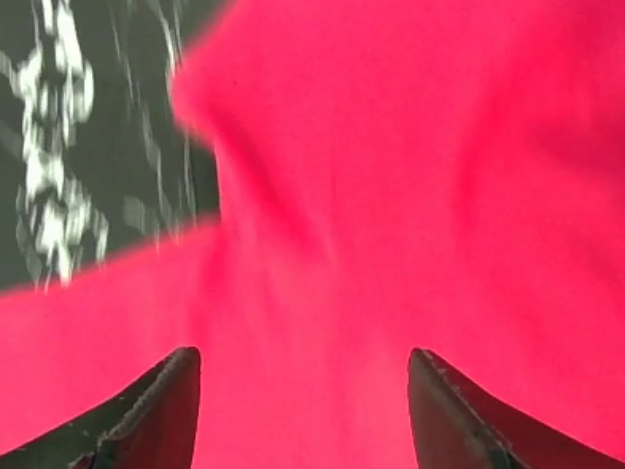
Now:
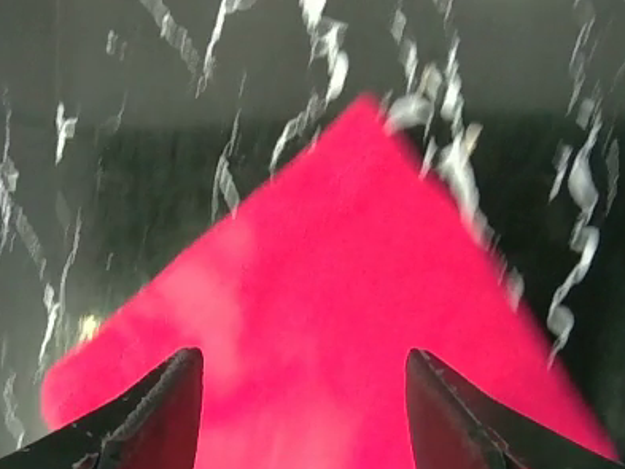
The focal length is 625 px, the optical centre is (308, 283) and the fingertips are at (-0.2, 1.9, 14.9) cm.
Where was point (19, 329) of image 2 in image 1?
[147, 69]
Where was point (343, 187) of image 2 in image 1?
out of view
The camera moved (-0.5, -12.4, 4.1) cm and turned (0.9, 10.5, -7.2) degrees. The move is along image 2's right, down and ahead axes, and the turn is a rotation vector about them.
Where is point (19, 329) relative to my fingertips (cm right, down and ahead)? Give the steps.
Match in image 1: (147, 69)
Lens distortion: small
With the camera's turn undone = (147, 69) rotated by (-0.9, -10.5, 7.2) degrees = (49, 40)
Disparity in y = 40 - 329 = -289 px
Pixels from centre = 40 - 283 = -243 px
Depth = (focal length × move down - pixels from centre × move ahead) / disparity = (625 × (-12.4) - (-243) × 4.1) / (-289) = (-7750 - (-996.3)) / (-289) = -6753.7 / (-289) = 23.4 cm
Right of the camera = (x - centre x) × depth / focal length = (19 - 308) × 23.4 / 625 = -10.8 cm
Down from the camera = (y - centre y) × depth / focal length = (329 - 283) × 23.4 / 625 = 1.7 cm
Offset = (right, down, depth) - fingertips = (-10.8, 1.7, 23.4) - (-0.2, 1.9, 14.9) = (-10.6, -0.2, 8.5) cm
Between the fingers? no
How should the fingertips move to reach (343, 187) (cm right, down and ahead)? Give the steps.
Match in image 1: out of view, so can't triangulate
Estimated depth ≈ 19.3 cm
Right of the camera = (x - centre x) × depth / focal length = (343 - 308) × 19.3 / 625 = 1.1 cm
Down from the camera = (y - centre y) × depth / focal length = (187 - 283) × 19.3 / 625 = -3.0 cm
Offset = (right, down, depth) - fingertips = (1.1, -3.0, 19.3) - (-0.2, 1.9, 14.9) = (1.3, -4.9, 4.4) cm
Between the fingers? no
